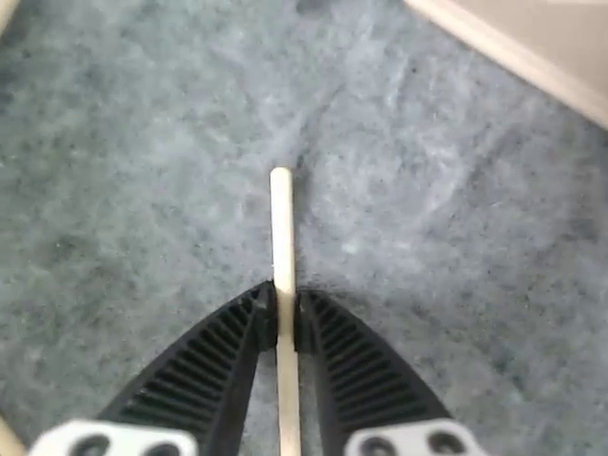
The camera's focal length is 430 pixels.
Estimate the distance from the camera to the spot at (255, 390). Tell me briefly. Depth: 12.3 cm.
Estimate the distance from the camera to the spot at (190, 353). Tell me briefly. Depth: 9.5 cm.
Estimate the distance from the camera to the spot at (246, 366). Tell me briefly. Depth: 10.0 cm.
